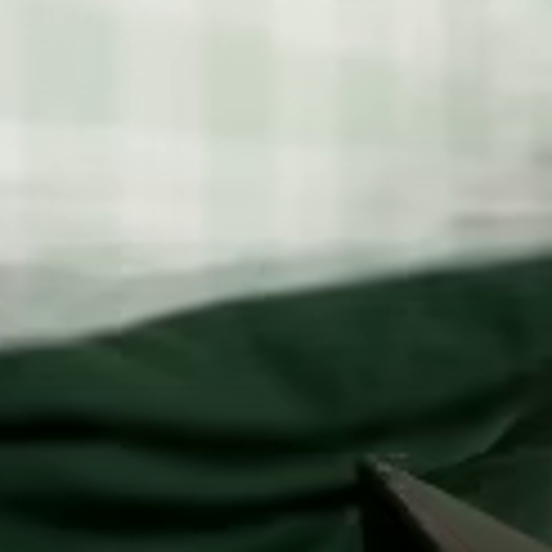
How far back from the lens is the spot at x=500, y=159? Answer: approx. 52.0 centimetres
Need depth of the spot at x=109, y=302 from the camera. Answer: approx. 34.7 centimetres
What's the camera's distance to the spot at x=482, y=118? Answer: approx. 51.1 centimetres
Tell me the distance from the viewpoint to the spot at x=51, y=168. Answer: approx. 33.3 centimetres
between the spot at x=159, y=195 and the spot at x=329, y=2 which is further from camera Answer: the spot at x=329, y=2
